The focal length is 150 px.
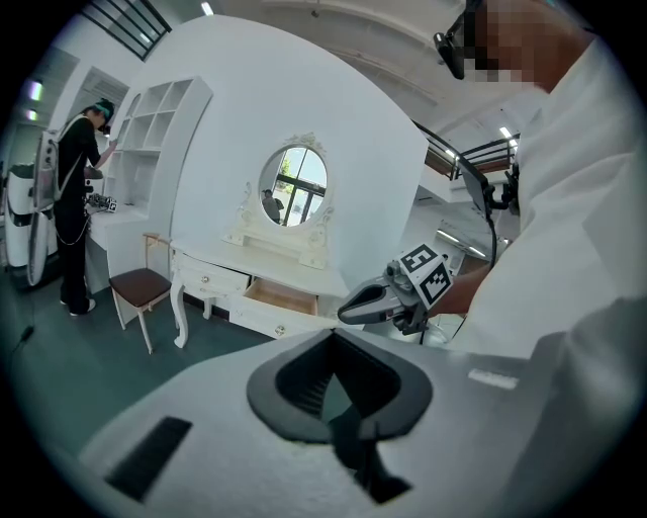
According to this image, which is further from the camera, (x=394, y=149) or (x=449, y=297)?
(x=394, y=149)

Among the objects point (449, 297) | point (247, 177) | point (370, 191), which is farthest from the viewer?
point (370, 191)

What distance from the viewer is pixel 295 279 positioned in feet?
2.52

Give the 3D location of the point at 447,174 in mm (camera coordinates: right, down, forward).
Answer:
(2985, -2073, 2935)

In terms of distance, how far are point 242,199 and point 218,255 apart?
502 mm

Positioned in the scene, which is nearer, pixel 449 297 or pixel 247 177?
pixel 449 297

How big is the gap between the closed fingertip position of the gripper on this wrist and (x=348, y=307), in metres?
0.17

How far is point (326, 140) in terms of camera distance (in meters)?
0.97

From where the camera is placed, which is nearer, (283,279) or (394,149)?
(283,279)

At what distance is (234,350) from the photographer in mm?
976

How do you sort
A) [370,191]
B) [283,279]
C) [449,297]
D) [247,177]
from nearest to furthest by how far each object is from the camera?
[449,297], [283,279], [247,177], [370,191]

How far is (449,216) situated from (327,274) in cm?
480.3

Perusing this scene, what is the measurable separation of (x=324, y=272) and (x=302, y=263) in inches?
6.12

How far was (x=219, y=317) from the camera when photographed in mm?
1219

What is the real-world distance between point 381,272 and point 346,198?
0.69 metres

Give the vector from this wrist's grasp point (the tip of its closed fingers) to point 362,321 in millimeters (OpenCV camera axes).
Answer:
(53, 59, 142)

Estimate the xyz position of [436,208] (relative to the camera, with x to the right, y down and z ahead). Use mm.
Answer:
(3156, -1413, 3768)

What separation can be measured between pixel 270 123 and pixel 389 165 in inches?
39.08

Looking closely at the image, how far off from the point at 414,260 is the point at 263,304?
518 millimetres

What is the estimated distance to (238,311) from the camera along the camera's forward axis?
1.681 feet

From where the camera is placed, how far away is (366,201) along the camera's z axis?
3.710 feet

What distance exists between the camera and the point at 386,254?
1.25m

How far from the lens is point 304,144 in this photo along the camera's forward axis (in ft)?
3.14

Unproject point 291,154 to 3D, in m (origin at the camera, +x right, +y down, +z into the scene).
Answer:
(-0.269, -0.773, 0.995)

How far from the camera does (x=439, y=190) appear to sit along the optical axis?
2855 mm

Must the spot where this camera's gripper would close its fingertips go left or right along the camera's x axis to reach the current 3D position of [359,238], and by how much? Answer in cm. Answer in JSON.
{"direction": "right", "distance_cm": 24.3}

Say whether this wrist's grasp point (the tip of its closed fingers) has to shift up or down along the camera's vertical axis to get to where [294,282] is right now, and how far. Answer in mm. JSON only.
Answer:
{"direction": "down", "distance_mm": 72}
